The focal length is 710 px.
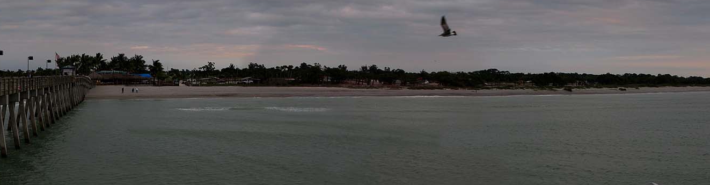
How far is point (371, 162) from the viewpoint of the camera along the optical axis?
32782mm

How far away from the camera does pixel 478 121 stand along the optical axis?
6077cm

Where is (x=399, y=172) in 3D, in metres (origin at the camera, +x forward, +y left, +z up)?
(29.94, -1.85, -3.34)

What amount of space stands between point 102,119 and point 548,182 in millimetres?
41127

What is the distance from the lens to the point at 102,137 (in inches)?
1668

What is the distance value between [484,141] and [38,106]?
27.9 metres

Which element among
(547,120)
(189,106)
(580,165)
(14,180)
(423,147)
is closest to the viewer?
(14,180)

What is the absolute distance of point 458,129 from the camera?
171ft

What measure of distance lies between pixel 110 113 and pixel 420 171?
42.6 metres

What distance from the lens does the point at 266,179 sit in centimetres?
2766

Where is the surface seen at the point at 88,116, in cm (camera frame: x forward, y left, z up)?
(6085, 2247, -201)

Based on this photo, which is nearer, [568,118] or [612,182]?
[612,182]

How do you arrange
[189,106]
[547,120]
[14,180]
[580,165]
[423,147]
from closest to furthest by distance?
1. [14,180]
2. [580,165]
3. [423,147]
4. [547,120]
5. [189,106]

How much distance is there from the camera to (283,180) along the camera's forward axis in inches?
1077

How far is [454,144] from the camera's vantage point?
41447mm

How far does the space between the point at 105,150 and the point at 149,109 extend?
119ft

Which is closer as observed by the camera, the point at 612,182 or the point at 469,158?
the point at 612,182

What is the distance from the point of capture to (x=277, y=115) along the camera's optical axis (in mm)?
65650

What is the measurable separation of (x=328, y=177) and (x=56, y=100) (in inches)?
1342

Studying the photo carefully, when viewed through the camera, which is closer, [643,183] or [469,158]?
[643,183]

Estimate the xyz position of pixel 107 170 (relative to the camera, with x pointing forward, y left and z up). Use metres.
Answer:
(29.52, 10.13, -3.17)

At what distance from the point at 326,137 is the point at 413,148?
7.13m

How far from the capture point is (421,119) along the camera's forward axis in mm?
62197
